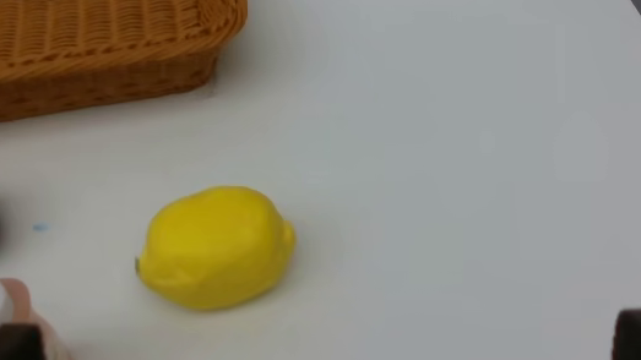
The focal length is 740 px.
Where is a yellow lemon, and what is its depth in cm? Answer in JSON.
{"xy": [221, 244], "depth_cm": 39.2}
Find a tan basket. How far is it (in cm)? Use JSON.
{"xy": [70, 9], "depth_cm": 61.4}
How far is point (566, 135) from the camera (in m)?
0.509
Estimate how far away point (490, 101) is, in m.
0.533
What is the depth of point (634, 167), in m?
0.488
